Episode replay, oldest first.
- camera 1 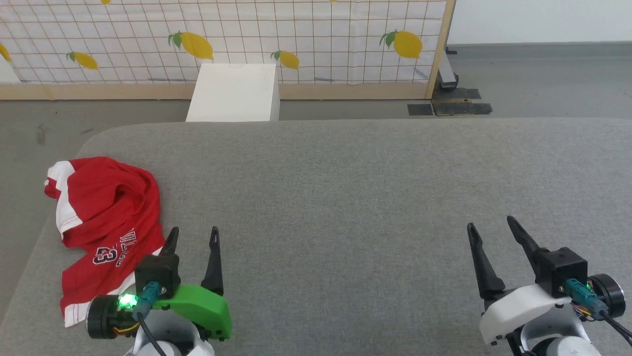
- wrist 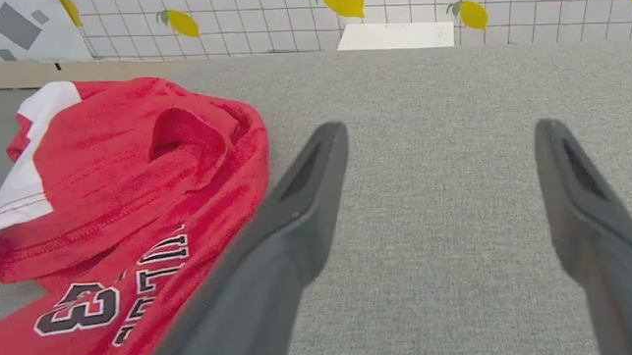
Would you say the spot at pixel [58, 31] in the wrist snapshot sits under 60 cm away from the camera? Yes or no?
no
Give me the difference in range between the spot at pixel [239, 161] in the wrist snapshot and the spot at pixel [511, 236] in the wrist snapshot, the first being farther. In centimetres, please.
5 cm
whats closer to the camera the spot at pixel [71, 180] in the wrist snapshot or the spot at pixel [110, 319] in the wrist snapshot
the spot at pixel [110, 319] in the wrist snapshot
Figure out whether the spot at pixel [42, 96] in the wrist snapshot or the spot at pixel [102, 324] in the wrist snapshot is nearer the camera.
the spot at pixel [102, 324] in the wrist snapshot
